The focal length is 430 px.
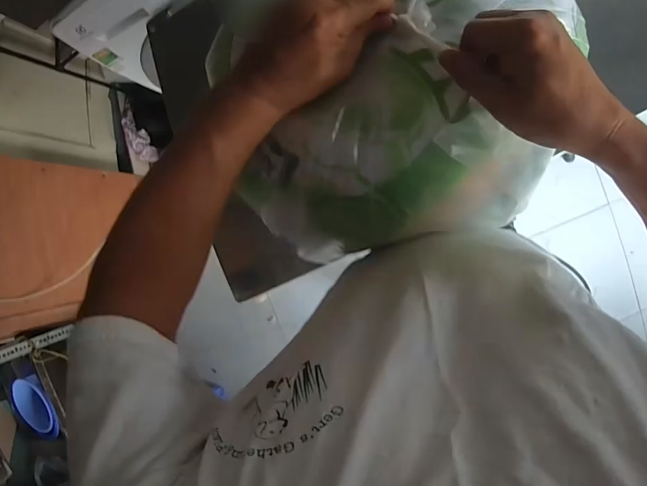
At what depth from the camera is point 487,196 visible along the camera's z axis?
13.56 inches

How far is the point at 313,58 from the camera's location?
0.279 meters

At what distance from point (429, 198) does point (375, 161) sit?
0.177 feet

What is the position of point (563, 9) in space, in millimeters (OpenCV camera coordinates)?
(206, -204, 292)

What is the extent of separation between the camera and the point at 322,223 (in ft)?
1.182

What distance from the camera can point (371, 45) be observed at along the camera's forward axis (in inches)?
12.15

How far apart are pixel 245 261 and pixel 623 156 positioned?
55.9 centimetres

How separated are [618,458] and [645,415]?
29 millimetres

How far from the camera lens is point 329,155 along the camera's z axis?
32.2 centimetres

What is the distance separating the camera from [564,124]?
0.709 feet

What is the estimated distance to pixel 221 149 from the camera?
0.305 metres

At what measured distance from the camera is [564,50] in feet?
0.679

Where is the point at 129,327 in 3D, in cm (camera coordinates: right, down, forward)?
(-14.3, 6.3, 28.8)

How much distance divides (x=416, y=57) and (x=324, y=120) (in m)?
0.086

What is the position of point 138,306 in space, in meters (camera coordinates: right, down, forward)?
(-0.142, 0.050, 0.305)

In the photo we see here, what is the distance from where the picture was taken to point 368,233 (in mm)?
347
